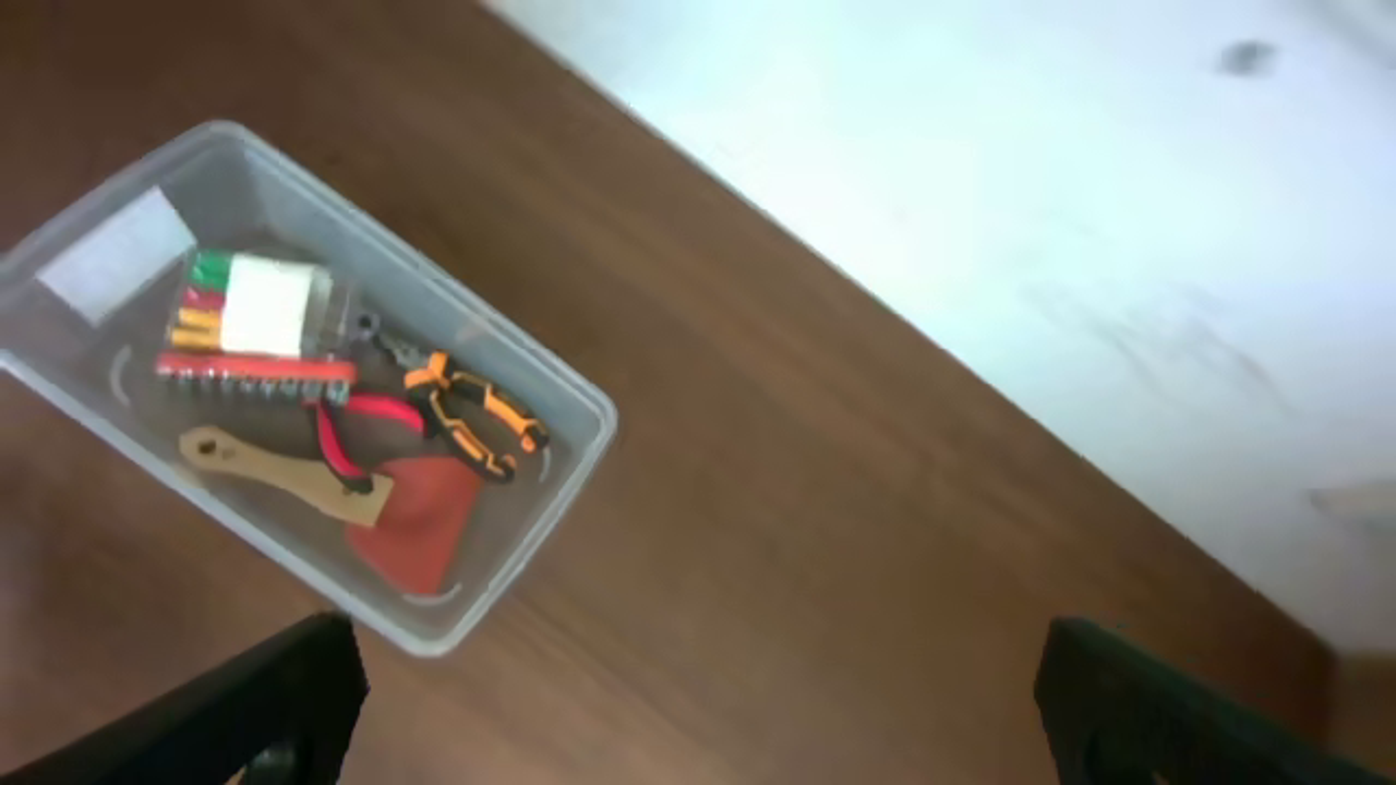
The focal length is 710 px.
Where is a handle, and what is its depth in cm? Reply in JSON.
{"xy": [214, 454], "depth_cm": 46.1}
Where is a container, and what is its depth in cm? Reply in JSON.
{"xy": [214, 192], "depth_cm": 46.1}
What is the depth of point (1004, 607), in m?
0.607
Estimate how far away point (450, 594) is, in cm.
48.1
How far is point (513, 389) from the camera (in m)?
0.516
